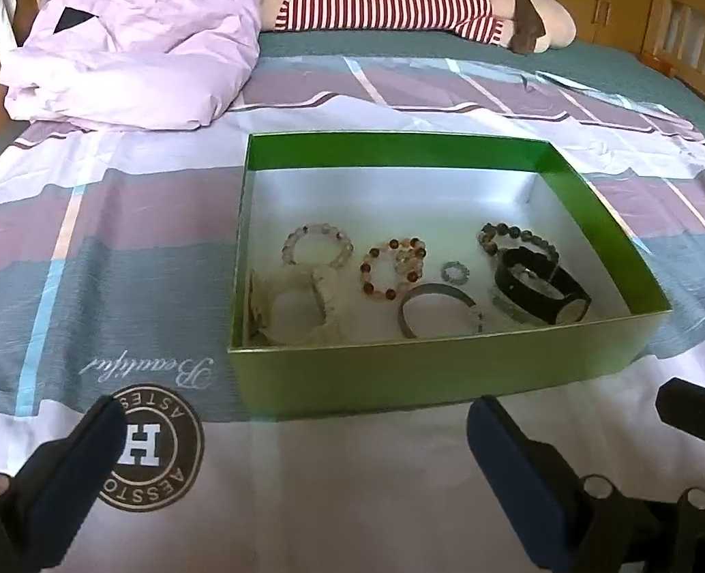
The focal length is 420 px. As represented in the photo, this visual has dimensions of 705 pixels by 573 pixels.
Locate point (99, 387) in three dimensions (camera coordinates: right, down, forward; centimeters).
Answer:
(-16.2, 6.7, 23.1)

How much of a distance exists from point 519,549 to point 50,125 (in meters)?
0.722

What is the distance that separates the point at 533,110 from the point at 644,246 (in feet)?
1.041

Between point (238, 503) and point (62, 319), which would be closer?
point (238, 503)

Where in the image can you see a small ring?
(455, 273)

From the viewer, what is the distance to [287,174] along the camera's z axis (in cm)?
34.2

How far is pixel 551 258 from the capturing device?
34.4 centimetres

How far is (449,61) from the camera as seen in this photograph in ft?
2.255

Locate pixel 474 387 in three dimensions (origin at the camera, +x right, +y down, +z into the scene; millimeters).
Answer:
(73, 59, 238)

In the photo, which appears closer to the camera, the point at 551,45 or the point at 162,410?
the point at 162,410

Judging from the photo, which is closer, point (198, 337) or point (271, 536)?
point (271, 536)

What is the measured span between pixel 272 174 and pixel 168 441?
8.93 inches

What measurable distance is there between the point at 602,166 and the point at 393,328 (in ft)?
1.388

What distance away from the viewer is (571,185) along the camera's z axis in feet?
1.069

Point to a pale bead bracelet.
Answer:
(319, 245)

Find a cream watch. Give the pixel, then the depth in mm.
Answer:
(295, 310), 289 mm

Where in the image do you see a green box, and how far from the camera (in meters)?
(431, 374), 0.217 meters

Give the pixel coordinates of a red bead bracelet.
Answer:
[395, 269]

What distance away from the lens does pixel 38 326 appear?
0.254 m

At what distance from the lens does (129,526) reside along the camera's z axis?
177mm

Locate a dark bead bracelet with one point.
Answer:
(513, 232)

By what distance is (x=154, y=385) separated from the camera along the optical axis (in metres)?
0.238

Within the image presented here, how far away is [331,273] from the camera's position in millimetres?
312
